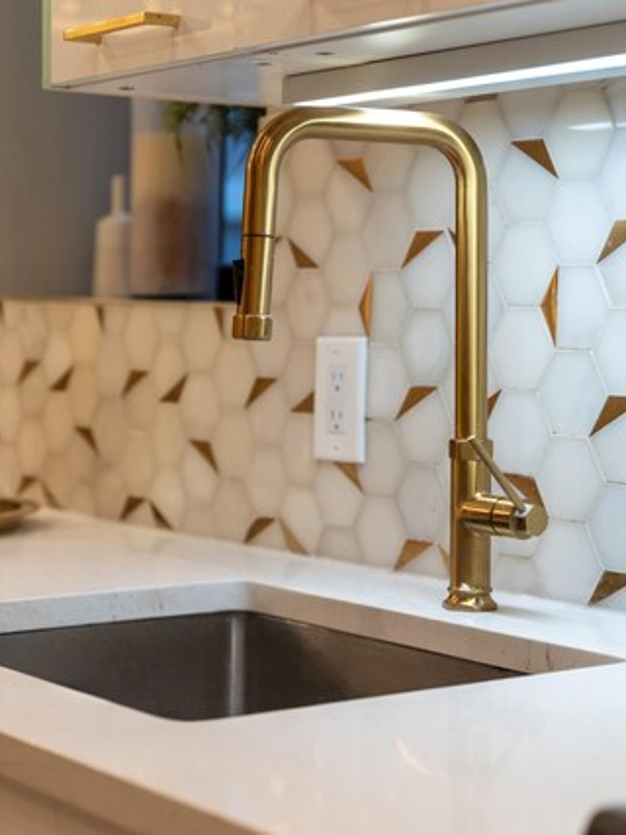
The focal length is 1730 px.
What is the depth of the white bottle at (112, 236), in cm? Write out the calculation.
Edges: (114, 174), (110, 297)
Actual size ≈ 16.3 cm
Apparent size = √((114 - 110)² + (297 - 174)²) = 123 px
Distance = focal length · actual size / apparent size = 1730 · 16.3 / 123 = 229.3 cm
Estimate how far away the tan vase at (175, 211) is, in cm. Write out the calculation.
Edges: (175, 105), (173, 297)
Actual size ≈ 24.1 cm
Apparent size = √((175 - 173)² + (297 - 105)²) = 192 px
Distance = focal length · actual size / apparent size = 1730 · 24.1 / 192 = 217.2 cm
